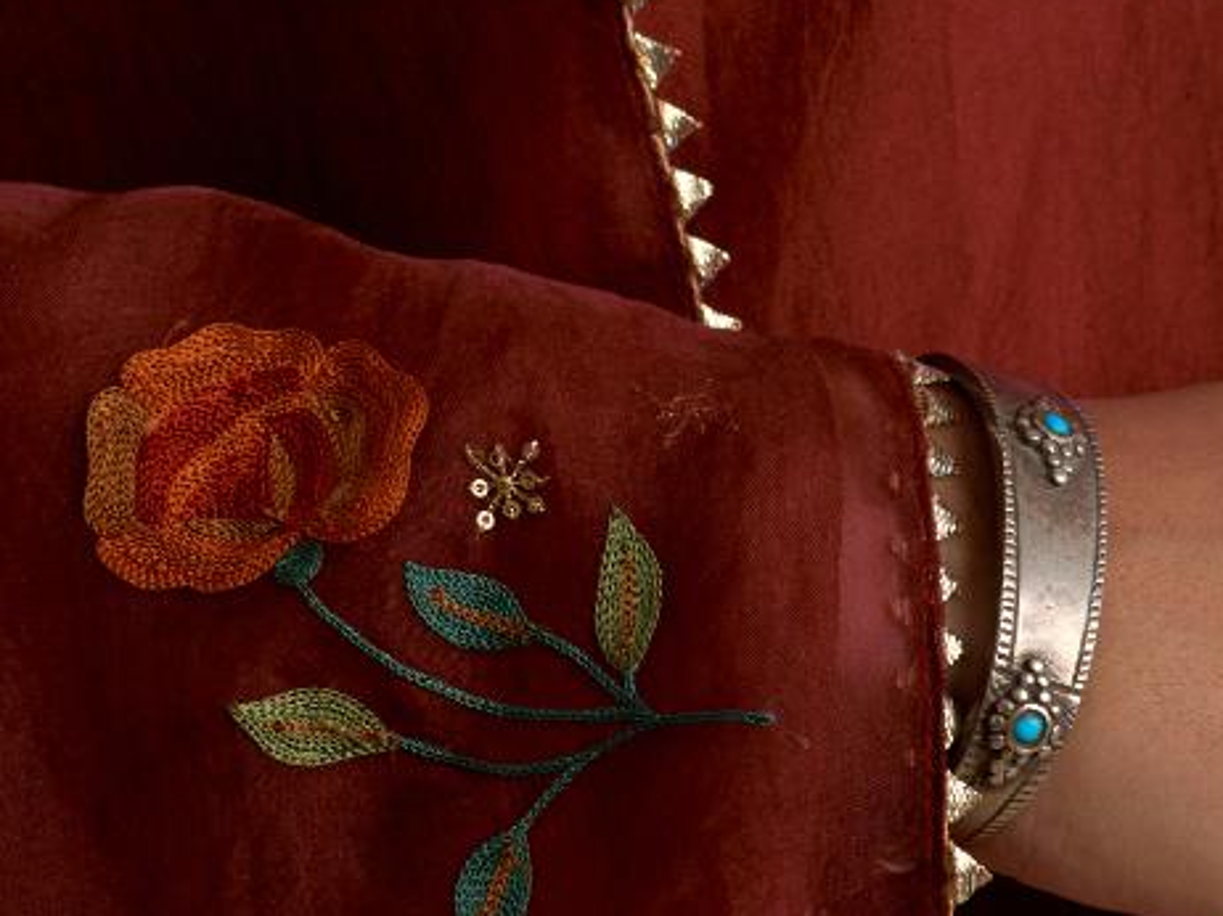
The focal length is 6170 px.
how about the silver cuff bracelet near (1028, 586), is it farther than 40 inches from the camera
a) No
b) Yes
a) No
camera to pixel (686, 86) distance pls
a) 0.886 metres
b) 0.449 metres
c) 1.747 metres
a) 0.886 metres
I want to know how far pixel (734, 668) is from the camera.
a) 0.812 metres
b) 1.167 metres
a) 0.812 metres
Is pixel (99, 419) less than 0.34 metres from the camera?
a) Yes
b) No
b) No
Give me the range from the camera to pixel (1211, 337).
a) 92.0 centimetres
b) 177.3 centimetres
a) 92.0 centimetres
